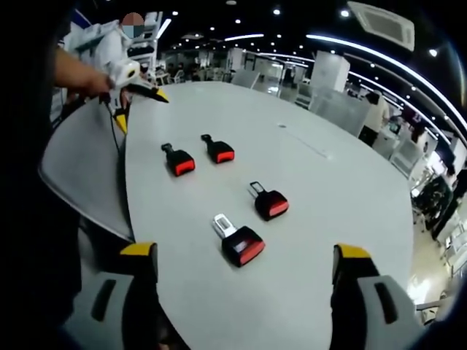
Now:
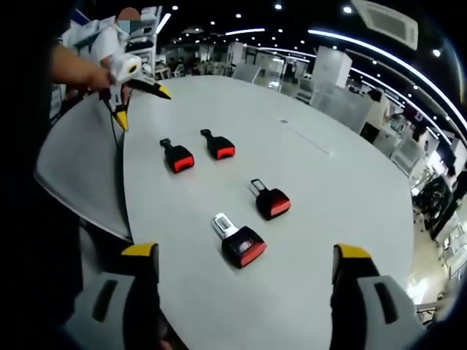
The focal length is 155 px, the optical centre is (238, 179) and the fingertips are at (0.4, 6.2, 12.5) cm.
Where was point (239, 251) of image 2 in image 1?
[239, 250]
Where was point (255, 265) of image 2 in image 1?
[255, 264]
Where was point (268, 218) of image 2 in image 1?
[267, 218]
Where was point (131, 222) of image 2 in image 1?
[133, 222]
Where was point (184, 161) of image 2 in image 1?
[185, 165]
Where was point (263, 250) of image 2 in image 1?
[262, 249]
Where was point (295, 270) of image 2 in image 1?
[294, 270]
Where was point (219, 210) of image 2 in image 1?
[219, 211]
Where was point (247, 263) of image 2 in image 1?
[247, 262]
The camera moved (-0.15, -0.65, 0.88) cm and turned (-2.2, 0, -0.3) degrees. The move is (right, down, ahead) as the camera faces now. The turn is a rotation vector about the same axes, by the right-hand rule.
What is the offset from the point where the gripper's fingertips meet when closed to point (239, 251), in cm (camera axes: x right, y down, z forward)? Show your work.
Same point in image 1: (239, 250)
Lens distortion: small
Without the rotation = (239, 250) rotated by (2.2, 0, 0.3) degrees = (239, 243)
Disparity in y = 243 - 251 = -8 px, too small to triangulate
Depth: about 18.8 cm
Right of the camera: about 0.2 cm
Down from the camera: about 9.5 cm
From the fingertips = (right, down, depth) - fingertips = (0.2, 9.5, 18.8) - (0.4, 6.2, 12.5) = (-0.2, 3.3, 6.3) cm
Between the fingers? no
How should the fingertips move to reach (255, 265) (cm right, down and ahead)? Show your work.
Same point in image 1: (255, 264)
Lens distortion: too large to triangulate
Depth: about 19.9 cm
Right of the camera: about 2.5 cm
Down from the camera: about 12.5 cm
From the fingertips = (right, down, depth) - fingertips = (2.5, 12.5, 19.9) - (0.4, 6.2, 12.5) = (2.1, 6.3, 7.4) cm
Between the fingers? no
